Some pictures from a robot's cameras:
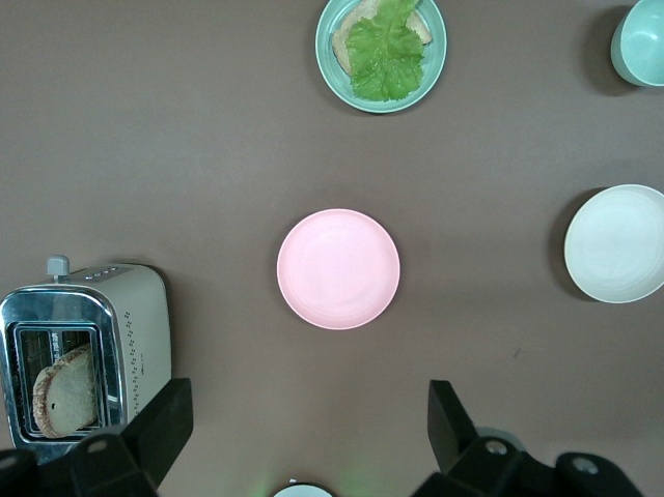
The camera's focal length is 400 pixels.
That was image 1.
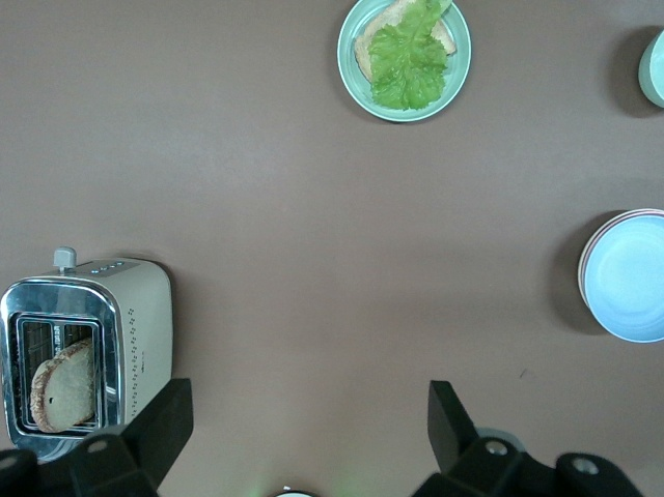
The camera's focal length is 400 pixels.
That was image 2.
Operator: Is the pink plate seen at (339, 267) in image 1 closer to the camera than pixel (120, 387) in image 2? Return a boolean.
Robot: false
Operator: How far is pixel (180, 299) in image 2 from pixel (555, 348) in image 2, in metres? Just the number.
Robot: 0.638
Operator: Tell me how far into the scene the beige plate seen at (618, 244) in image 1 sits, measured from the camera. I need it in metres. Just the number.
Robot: 0.663
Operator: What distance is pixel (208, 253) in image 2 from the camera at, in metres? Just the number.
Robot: 0.657
